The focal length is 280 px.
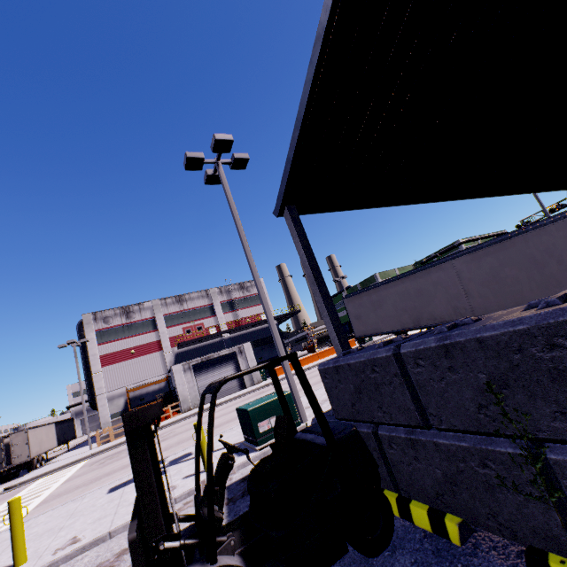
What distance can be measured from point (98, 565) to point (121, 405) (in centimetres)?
3446

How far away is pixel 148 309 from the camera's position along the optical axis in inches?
1517

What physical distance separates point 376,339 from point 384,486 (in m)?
33.8

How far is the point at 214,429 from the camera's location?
14.7m

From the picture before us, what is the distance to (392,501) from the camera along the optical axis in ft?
11.5

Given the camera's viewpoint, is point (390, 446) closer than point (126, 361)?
Yes

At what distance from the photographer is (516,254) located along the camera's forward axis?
981cm

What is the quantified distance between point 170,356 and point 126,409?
7544 millimetres

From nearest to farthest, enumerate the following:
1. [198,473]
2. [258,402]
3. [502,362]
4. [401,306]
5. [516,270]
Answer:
1. [502,362]
2. [198,473]
3. [258,402]
4. [516,270]
5. [401,306]

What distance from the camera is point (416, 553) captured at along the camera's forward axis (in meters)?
2.80

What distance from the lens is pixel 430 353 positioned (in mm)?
2982

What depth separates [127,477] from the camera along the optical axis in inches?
385

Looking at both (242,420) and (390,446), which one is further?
(242,420)

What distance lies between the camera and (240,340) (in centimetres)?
4191

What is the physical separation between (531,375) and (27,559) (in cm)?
926

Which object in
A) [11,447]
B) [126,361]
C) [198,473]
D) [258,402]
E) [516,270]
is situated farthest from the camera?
[126,361]

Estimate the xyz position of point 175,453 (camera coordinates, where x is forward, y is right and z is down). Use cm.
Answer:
(1072, -407, 641)

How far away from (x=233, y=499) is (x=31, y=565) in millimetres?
3972

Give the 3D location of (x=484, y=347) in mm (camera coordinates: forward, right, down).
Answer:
(2496, 1767, 566)

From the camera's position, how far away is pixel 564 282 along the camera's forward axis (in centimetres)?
888

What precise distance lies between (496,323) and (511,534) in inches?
78.2

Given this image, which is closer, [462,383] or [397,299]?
[462,383]

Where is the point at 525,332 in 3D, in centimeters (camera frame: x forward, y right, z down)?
(221, 188, 38)
